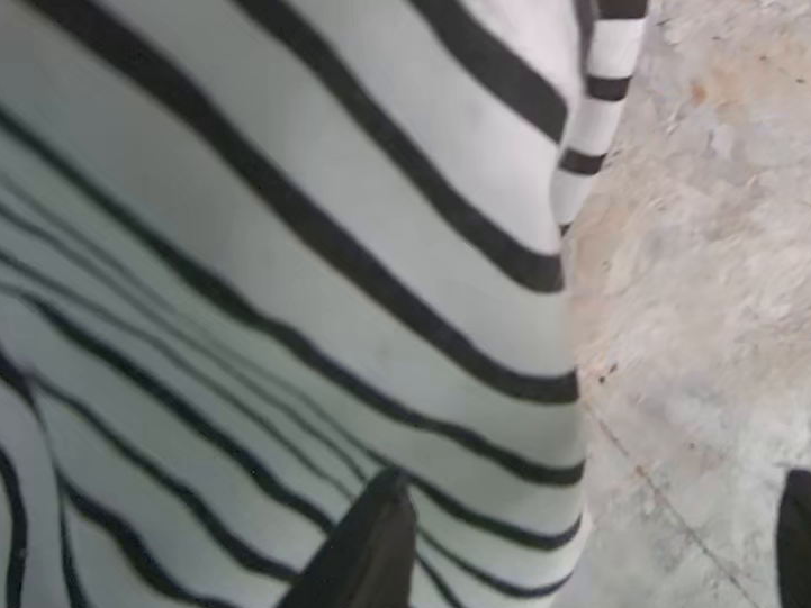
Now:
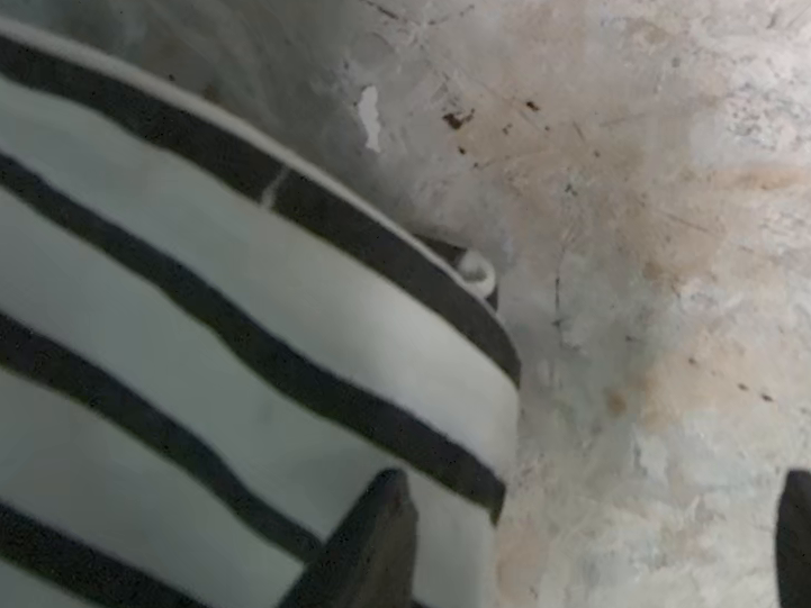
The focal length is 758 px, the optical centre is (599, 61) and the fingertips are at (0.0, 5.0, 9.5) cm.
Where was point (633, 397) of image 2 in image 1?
[714, 88]
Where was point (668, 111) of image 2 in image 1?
out of view
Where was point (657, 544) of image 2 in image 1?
[715, 218]
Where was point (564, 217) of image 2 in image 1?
out of view
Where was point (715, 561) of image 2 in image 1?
[761, 233]
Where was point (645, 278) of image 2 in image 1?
out of view
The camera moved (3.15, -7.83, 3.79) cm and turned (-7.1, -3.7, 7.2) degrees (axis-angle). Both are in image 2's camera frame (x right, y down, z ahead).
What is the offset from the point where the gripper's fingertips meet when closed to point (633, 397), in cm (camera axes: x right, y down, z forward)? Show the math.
Same point in image 1: (714, 88)
Lens distortion: small
Corrected for the turn = (714, 88) rotated by (7.1, 3.7, -7.2) degrees = (762, -24)
Parallax in y = -24 - 397 = -421 px
Pixels from centre = -24 - 61 = -85 px
Depth = (focal length × move down - pixels from centre × move ahead) / parallax = (758 × (-7.83) - (-85) × 3.79) / (-421) = (-5935.14 - (-322.15)) / (-421) = -5612.99 / (-421) = 13.3 cm
Right of the camera ≈ 0.6 cm
Down from the camera ≈ 5.5 cm
From the fingertips = (right, down, depth) - fingertips = (0.6, 5.5, 13.3) - (0.0, 5.0, 9.5) = (0.6, 0.5, 3.8) cm
Would the fingertips close on that exact spot? no
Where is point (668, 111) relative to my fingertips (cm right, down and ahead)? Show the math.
Same point in image 1: out of view, so can't triangulate
Depth ≈ 12.7 cm
Right of the camera = (x - centre x) × depth / focal length = (668 - 599) × 12.7 / 758 = 1.2 cm
Down from the camera = (y - centre y) × depth / focal length = (111 - 61) × 12.7 / 758 = 0.8 cm
From the fingertips = (right, down, depth) - fingertips = (1.2, 0.8, 12.7) - (0.0, 5.0, 9.5) = (1.2, -4.2, 3.2) cm
Would the fingertips close on that exact spot? no
